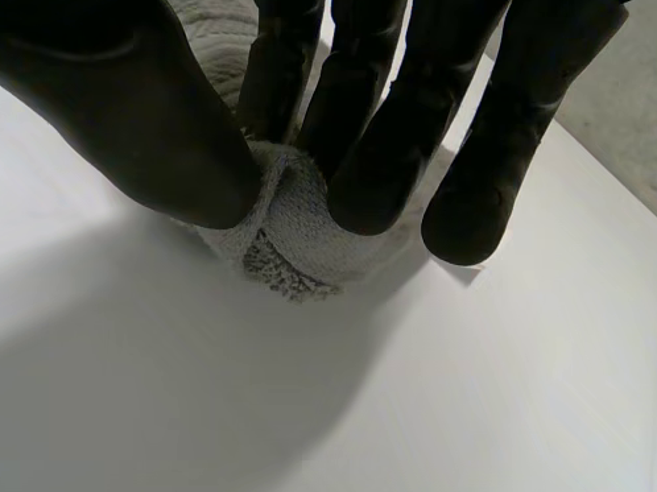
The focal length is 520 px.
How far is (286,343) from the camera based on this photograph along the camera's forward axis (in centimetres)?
16.3

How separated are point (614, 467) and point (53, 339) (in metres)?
0.226

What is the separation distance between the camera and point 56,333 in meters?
0.124

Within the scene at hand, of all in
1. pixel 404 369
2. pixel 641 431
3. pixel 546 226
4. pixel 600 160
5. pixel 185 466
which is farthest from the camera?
pixel 600 160

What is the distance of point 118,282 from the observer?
0.142 metres

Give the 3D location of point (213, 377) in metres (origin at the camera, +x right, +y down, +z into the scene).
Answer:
(-0.032, 0.036, 0.141)

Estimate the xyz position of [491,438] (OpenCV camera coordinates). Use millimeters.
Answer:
(59, 70, 190)

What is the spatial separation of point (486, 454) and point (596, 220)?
0.308 m

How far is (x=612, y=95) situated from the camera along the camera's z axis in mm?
548

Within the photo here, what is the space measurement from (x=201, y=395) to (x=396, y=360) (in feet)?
0.254

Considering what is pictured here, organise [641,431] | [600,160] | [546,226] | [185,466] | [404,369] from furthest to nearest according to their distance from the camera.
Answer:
[600,160] → [546,226] → [641,431] → [404,369] → [185,466]

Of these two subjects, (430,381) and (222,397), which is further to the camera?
(430,381)

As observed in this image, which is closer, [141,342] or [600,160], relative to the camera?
[141,342]

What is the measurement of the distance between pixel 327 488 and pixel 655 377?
0.246m

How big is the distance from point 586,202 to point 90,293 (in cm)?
42.2

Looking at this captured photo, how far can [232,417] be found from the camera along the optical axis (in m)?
0.137

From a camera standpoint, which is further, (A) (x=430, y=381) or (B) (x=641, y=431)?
(B) (x=641, y=431)

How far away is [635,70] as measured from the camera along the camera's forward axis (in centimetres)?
53.2

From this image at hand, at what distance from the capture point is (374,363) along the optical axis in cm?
18.0

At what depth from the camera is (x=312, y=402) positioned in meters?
0.155

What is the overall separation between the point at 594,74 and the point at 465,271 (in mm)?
408

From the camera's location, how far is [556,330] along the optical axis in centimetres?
26.7

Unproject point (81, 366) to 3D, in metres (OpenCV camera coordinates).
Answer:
(-0.060, 0.029, 0.122)
